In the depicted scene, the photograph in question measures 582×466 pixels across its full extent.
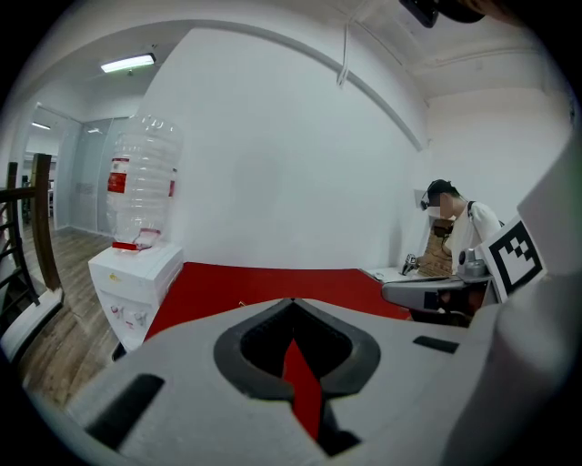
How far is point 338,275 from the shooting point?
85.7 centimetres

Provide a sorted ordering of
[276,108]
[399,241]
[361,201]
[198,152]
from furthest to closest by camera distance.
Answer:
[399,241] → [361,201] → [276,108] → [198,152]

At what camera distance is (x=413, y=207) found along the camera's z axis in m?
1.261

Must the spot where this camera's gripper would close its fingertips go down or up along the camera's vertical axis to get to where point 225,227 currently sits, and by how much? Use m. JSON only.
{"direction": "up", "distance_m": 0.076}

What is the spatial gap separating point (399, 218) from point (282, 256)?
1.236 metres

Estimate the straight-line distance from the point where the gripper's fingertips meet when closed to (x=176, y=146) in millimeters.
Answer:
597

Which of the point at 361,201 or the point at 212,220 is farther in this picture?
the point at 361,201

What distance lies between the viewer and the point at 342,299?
59.7 cm

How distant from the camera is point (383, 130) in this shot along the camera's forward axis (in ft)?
2.768

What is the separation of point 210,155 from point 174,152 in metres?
0.178

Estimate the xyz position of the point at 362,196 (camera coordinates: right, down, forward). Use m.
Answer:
(0.503, -0.252, 0.890)

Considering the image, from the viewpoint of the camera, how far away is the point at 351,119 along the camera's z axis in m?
0.720

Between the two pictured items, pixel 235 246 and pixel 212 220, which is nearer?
pixel 212 220

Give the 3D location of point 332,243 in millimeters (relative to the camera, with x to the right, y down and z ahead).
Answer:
(272, 77, 880)

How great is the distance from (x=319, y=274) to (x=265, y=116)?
91.9cm

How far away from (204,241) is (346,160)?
931 mm

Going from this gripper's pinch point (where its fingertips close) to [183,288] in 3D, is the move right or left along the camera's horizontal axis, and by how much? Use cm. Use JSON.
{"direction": "left", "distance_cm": 40.5}

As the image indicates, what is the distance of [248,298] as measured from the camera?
47.9cm

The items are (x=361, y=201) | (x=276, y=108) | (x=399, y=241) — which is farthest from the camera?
(x=399, y=241)

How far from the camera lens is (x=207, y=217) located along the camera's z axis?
1.876 ft

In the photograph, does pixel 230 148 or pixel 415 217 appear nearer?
pixel 230 148

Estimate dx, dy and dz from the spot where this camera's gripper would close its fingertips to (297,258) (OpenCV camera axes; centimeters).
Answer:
(3.2, 10.3, 69.5)

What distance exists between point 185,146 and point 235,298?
2.207 feet

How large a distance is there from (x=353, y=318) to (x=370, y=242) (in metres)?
1.159

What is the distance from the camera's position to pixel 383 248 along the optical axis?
1.145 meters

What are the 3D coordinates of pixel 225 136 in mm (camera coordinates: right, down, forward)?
(-296, -431, 509)

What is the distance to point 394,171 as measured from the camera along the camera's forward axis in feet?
3.238
